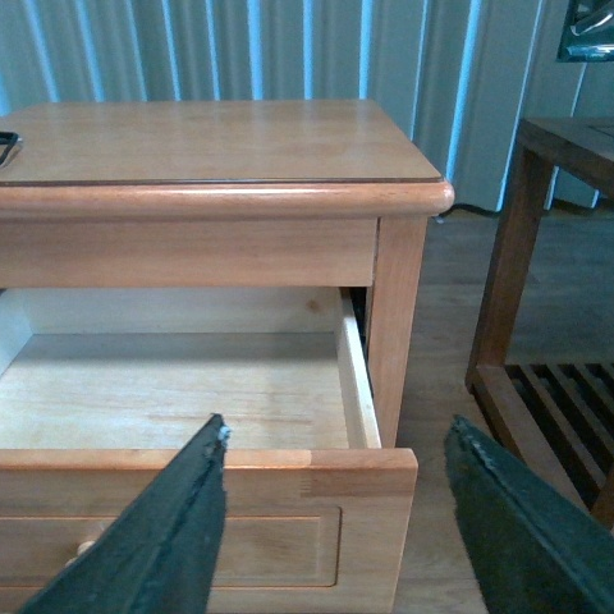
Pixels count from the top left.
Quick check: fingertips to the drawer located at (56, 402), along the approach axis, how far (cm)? 28.4 cm
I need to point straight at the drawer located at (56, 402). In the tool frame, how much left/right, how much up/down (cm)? 21.9 cm left, 23.3 cm down
